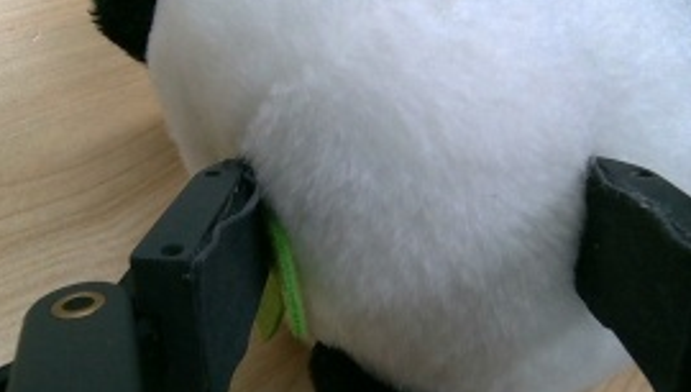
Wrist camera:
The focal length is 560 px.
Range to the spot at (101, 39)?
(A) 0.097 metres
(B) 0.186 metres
(B)
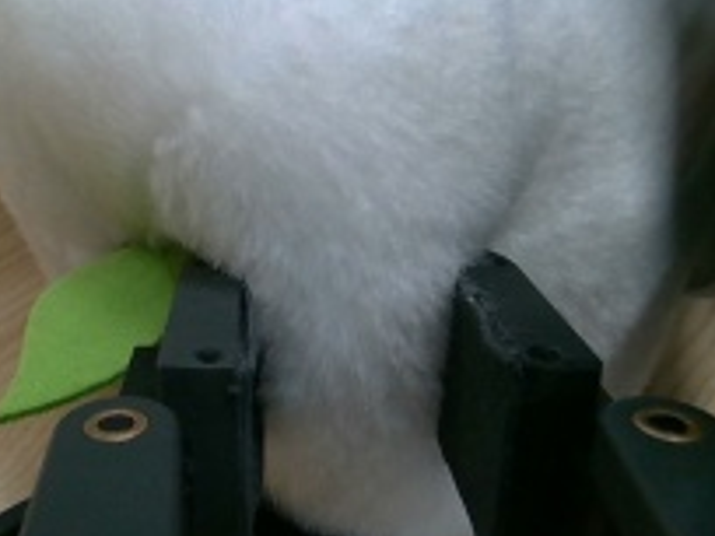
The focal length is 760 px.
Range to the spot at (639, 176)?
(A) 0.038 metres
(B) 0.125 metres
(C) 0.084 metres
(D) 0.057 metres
(B)
